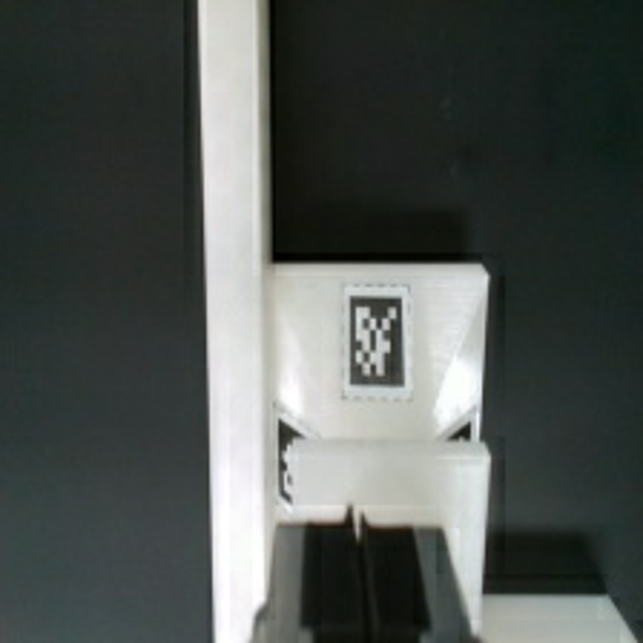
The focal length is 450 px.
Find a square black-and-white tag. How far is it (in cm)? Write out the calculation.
Position in the image: (377, 317)
Edge pixels: (345, 341), (409, 341)
Size in the image = 409 - 345 = 64 px
Real size: about 2.4 cm
Distance = focal length * real size / size in the image = 450 * 2.4 / 64 = 16.9 cm
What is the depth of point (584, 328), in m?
0.19
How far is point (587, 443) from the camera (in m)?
0.20
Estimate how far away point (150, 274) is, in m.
0.19
